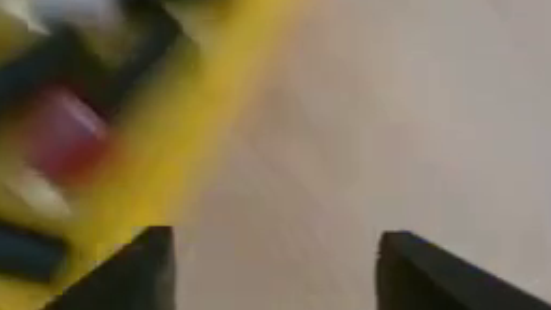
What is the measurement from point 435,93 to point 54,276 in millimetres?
119

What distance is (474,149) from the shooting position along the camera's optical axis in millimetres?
207

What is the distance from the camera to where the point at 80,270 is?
18.6 cm

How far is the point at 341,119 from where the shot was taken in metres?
0.20

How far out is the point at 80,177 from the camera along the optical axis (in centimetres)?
18.3

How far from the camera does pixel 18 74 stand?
17.8cm

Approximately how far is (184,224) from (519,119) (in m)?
0.10

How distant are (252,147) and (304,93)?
22 mm

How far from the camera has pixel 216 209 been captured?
0.20 metres

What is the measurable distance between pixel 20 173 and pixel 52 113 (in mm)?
21

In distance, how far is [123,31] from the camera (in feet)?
0.63

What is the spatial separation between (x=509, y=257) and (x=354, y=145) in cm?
5.4

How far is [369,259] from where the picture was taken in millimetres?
203

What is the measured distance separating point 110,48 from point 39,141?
0.106 feet

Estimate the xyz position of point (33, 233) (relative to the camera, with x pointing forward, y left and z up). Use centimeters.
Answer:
(18.3, 6.6, -2.1)

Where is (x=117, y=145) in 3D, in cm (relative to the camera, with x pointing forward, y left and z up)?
(18.5, 4.3, 0.3)

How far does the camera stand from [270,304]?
20.0cm

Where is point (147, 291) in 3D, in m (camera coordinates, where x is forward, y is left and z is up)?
(0.080, 0.015, -0.016)
